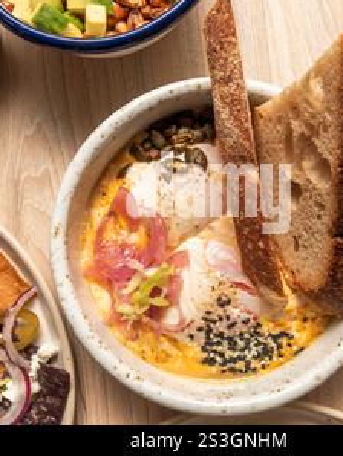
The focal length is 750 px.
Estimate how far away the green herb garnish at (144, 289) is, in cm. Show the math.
Endpoints: (115, 303), (171, 278)
Physical span ≈ 3.3 cm
Apparent span = sqrt((171 - 115)^2 + (303 - 278)^2) = 61 px
Distance from the camera = focal length * physical span / apparent span = 750 * 3.3 / 61 = 40.6 cm
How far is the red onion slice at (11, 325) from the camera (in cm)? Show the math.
Endpoints: (32, 286), (23, 369)
Physical span ≈ 4.8 cm
Apparent span = sqrt((32 - 23)^2 + (369 - 286)^2) = 83 px
Distance from the camera = focal length * physical span / apparent span = 750 * 4.8 / 83 = 43.4 cm
